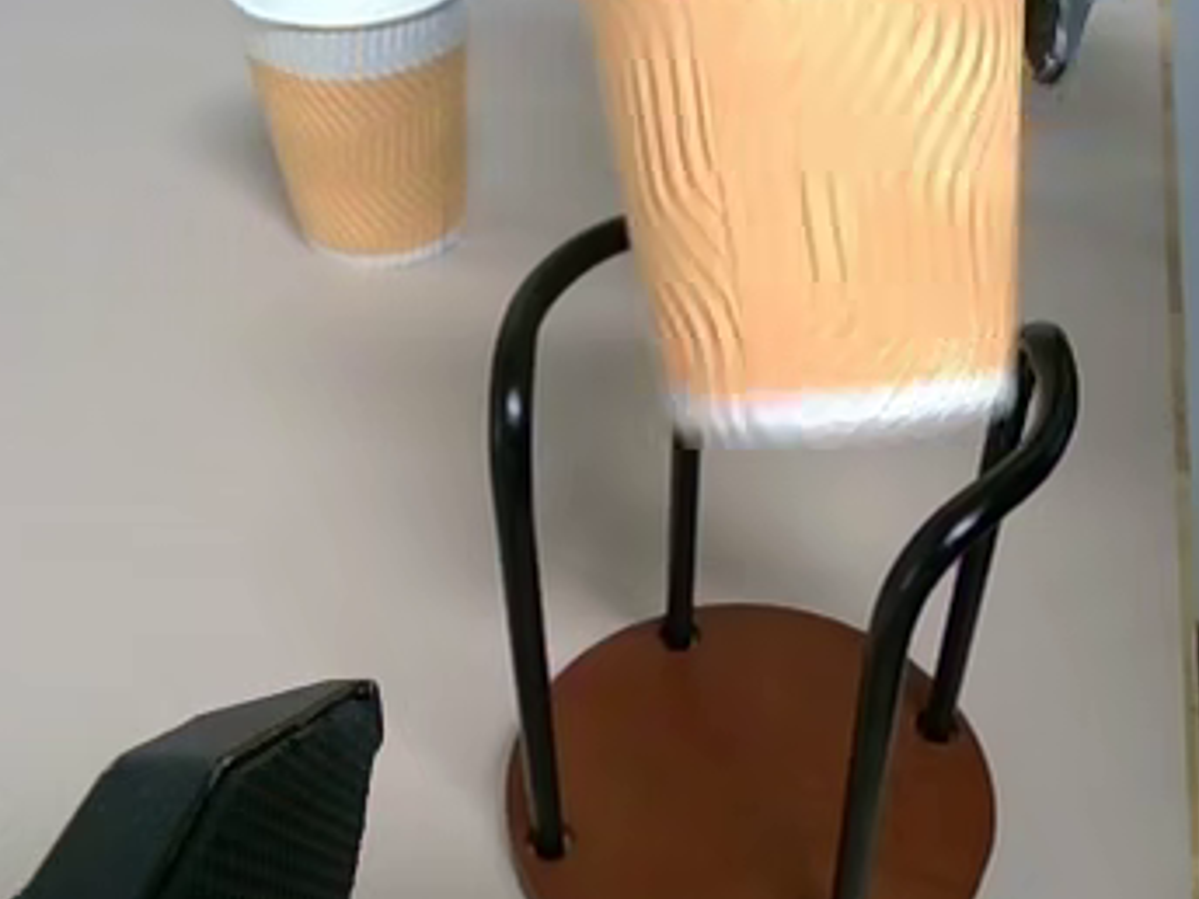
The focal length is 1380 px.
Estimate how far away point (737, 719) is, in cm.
30.3
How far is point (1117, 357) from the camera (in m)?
0.400
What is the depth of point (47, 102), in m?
0.481
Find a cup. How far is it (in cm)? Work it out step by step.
Position in the image: (336, 109)
Edges: (256, 90), (465, 90)
Apparent size = 465 - 256 = 209 px
True size ~ 5.8 cm
Distance = focal length * true size / apparent size = 1380 * 5.8 / 209 = 38.3 cm
